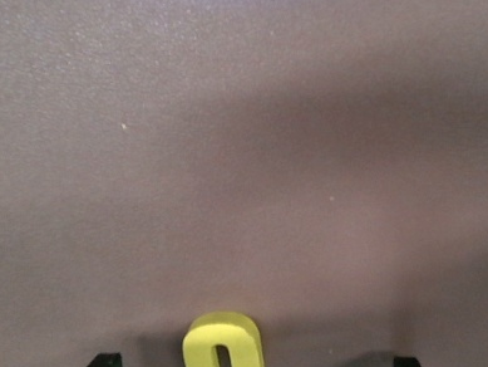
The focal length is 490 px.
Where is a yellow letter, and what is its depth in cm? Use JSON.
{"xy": [231, 329], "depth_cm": 14.5}
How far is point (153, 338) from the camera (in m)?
0.155
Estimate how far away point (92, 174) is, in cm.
14.2
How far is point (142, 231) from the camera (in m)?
0.146
